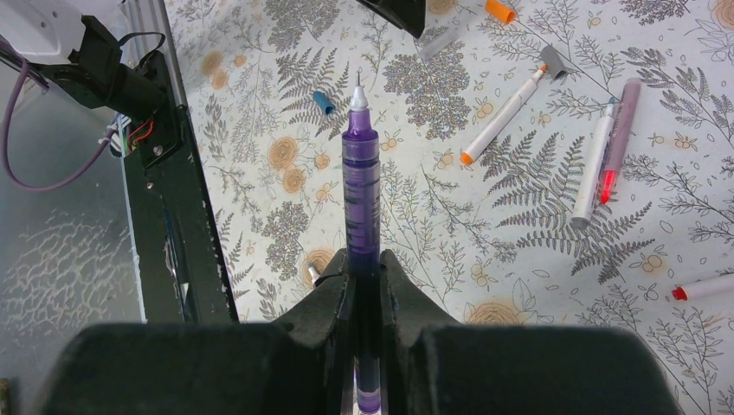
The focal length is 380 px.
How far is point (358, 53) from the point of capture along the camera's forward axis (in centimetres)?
42.7

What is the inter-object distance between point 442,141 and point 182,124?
37.0 cm

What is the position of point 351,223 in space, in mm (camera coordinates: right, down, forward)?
(-5, 3, 104)

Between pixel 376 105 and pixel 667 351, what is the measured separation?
0.321m

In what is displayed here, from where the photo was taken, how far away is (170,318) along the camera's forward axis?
0.430 metres

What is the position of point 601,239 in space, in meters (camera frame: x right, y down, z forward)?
(0.176, 0.021, 0.283)

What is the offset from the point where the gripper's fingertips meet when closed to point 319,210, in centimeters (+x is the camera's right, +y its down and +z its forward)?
(-5.2, -2.0, 24.2)

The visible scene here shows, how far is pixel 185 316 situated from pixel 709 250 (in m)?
0.485

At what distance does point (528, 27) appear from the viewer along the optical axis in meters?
0.352

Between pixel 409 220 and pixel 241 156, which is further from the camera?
pixel 241 156

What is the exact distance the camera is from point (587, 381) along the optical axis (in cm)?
3.1

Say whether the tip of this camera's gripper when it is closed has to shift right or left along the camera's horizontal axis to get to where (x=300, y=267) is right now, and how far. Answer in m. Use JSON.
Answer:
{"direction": "left", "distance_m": 0.070}

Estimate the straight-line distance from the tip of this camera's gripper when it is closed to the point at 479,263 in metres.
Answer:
0.191

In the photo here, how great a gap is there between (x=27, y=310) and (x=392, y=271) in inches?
27.06

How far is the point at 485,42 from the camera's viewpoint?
0.366 metres

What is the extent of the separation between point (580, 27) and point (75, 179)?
71.7 cm

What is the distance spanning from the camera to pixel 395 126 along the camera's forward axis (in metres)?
0.382

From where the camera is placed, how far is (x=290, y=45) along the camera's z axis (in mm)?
476

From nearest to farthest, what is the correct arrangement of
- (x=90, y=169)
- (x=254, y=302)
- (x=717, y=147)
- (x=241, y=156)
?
(x=717, y=147) → (x=254, y=302) → (x=241, y=156) → (x=90, y=169)

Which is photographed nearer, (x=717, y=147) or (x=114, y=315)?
(x=717, y=147)

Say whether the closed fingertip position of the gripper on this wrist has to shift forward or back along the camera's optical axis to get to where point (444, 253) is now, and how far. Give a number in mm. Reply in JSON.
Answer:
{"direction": "forward", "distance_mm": 179}

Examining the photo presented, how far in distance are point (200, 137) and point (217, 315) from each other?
23.8cm

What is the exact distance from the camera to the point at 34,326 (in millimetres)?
535

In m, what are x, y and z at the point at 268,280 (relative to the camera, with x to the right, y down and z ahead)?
(-0.107, 0.073, 0.395)

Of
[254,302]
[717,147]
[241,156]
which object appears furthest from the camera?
[241,156]

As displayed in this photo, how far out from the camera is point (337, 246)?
37.2 cm
